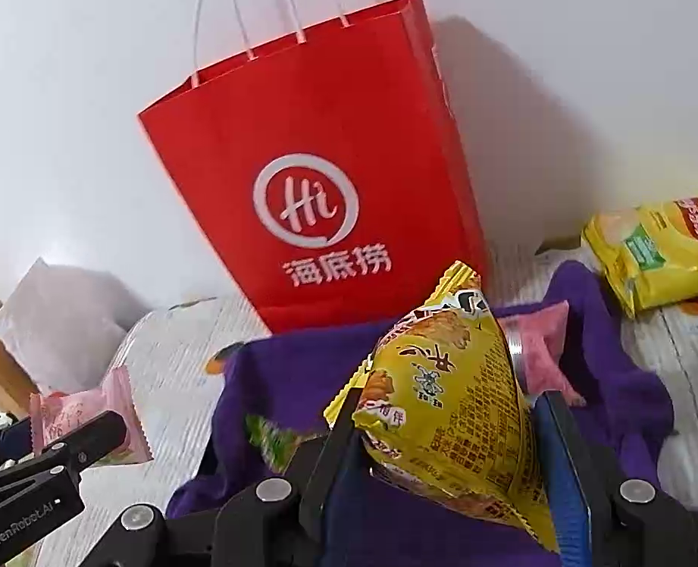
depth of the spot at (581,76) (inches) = 14.0
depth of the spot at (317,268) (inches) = 15.8
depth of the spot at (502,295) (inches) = 16.8
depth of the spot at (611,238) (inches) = 13.8
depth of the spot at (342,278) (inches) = 15.9
